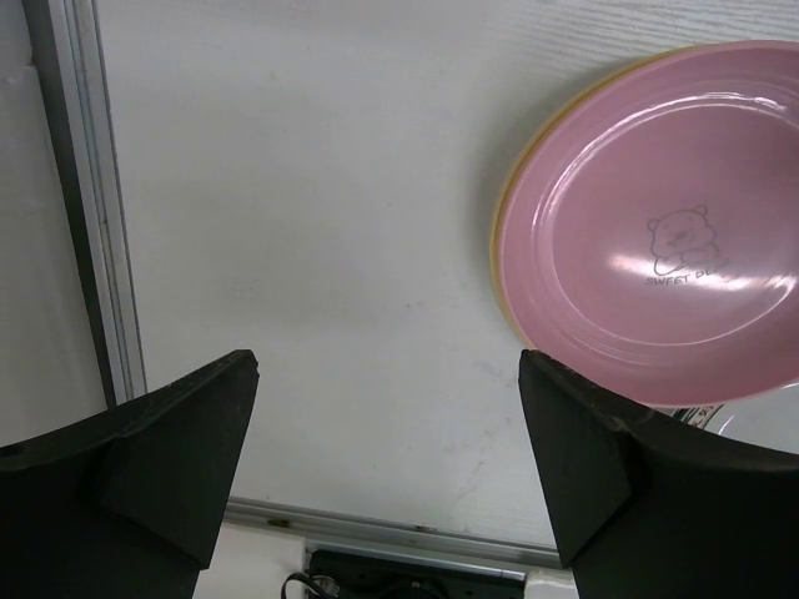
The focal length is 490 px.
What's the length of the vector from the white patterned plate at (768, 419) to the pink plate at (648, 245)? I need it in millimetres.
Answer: Looks like 167 millimeters.
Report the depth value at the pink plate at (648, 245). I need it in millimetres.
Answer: Approximately 288 millimeters.
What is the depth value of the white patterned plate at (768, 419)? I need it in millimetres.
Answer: The white patterned plate at (768, 419) sits about 337 millimeters away.
